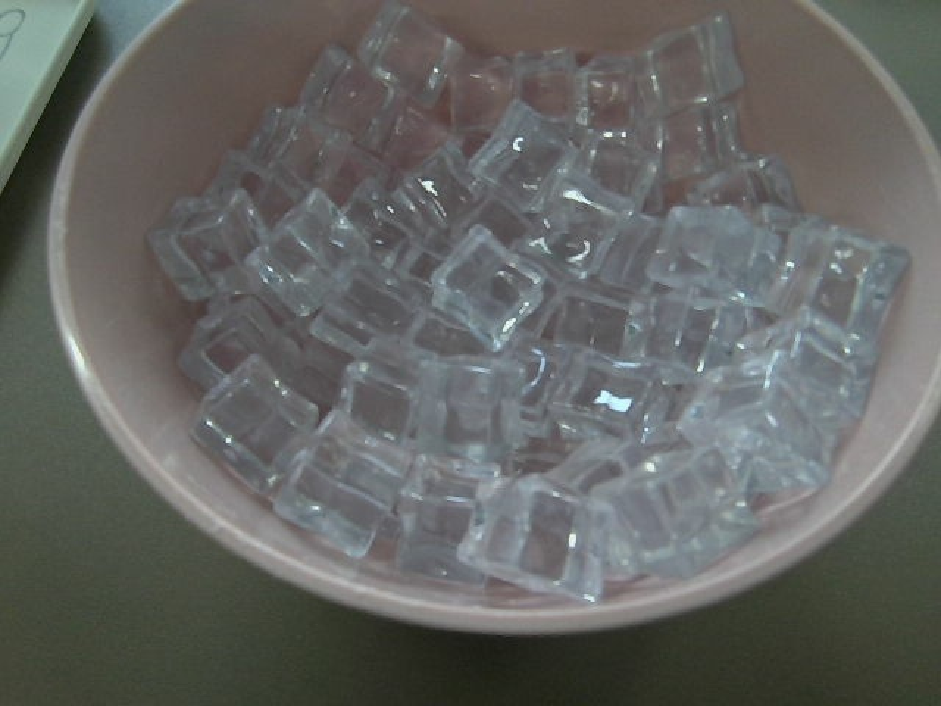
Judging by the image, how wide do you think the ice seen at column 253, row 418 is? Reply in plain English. Around 0.025 m across.
